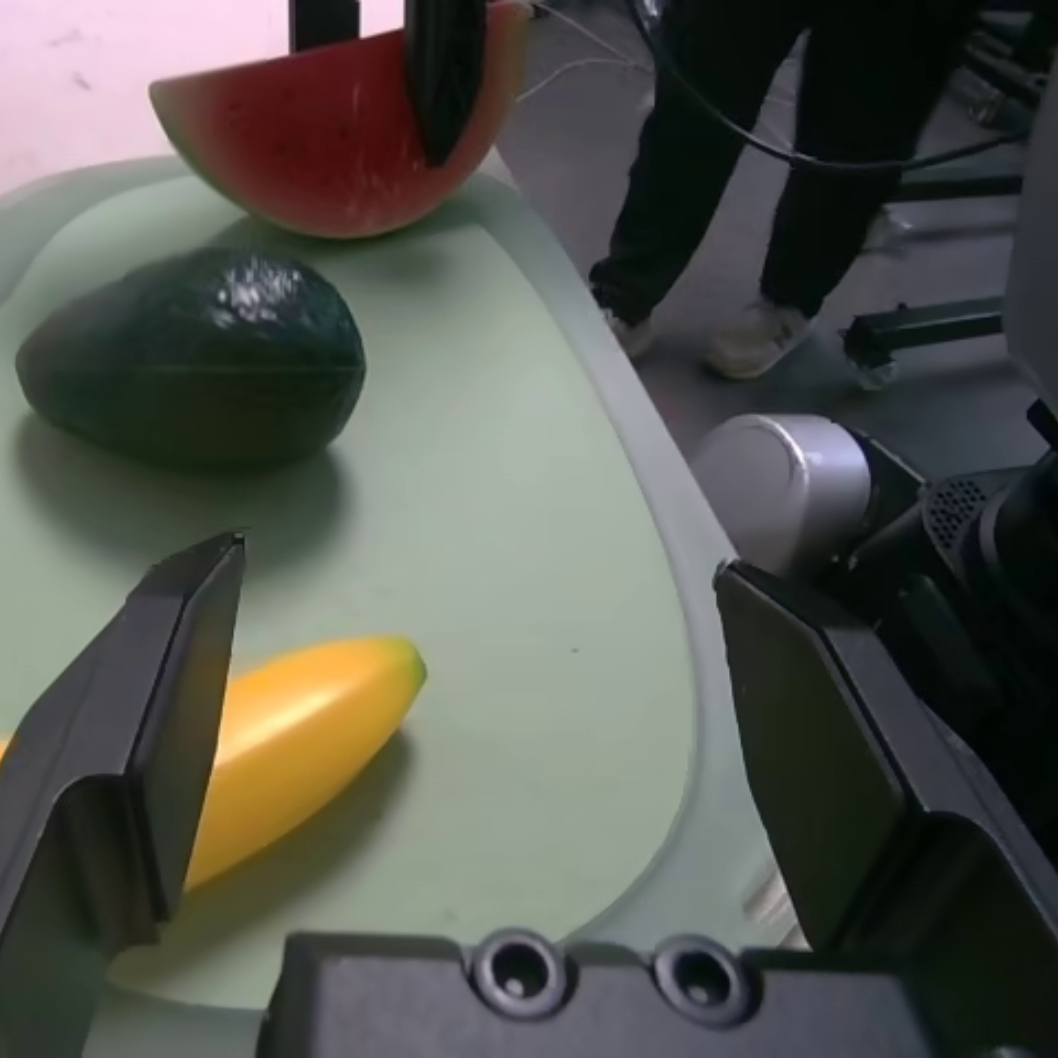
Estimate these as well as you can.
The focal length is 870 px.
Scanning upward from the bottom edge of the image, which of the dark green avocado at <219, 358> or the watermelon wedge at <307, 137> do you hit last?
The watermelon wedge.
Sliding the watermelon wedge at <307, 137> straight sideways out of the frame, which way is the shorter trip, left or right?
Left.
